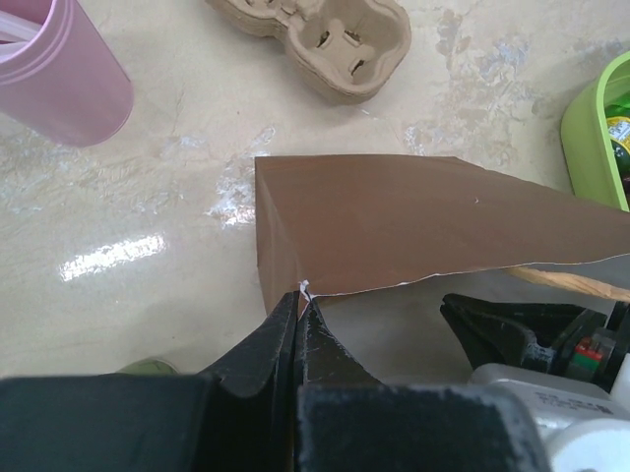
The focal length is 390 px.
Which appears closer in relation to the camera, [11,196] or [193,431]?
[193,431]

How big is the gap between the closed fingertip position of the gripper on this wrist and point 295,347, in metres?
0.05

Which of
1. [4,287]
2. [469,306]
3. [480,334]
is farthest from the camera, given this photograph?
[4,287]

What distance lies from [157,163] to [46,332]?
194 mm

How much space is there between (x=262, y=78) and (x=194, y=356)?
0.986ft

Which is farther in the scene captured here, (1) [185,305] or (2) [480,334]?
(1) [185,305]

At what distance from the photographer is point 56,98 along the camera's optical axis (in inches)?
11.17

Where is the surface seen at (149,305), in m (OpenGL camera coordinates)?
(-0.172, -0.066, -0.381)

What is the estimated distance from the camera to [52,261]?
1.201ft

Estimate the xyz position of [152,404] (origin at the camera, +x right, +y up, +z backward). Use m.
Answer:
(-0.014, -0.014, -0.032)

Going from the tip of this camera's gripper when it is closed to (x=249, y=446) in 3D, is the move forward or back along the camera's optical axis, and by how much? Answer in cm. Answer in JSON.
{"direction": "back", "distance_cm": 9.5}

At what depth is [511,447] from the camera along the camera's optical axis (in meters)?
0.03

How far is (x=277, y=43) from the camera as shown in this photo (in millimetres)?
416

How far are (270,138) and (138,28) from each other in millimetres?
174

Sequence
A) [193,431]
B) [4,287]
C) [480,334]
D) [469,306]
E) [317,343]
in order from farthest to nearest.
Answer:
1. [4,287]
2. [469,306]
3. [480,334]
4. [317,343]
5. [193,431]

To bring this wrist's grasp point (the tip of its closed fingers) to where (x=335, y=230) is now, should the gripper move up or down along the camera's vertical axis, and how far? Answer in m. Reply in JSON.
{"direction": "up", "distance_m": 0.028}

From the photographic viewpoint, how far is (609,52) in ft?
1.64

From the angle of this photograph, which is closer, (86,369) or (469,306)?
(469,306)

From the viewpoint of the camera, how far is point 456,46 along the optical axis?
0.46 meters

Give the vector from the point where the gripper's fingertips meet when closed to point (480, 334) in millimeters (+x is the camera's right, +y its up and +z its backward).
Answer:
(95, -27, -59)

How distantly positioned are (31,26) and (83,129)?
0.08 meters

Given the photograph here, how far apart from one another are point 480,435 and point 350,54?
423mm

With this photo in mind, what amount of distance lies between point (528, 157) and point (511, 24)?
169 millimetres

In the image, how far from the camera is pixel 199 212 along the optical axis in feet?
1.29

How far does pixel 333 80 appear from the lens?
352mm

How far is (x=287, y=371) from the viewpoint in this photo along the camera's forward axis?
81 mm

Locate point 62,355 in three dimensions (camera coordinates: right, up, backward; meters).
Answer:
(-0.249, -0.112, -0.364)
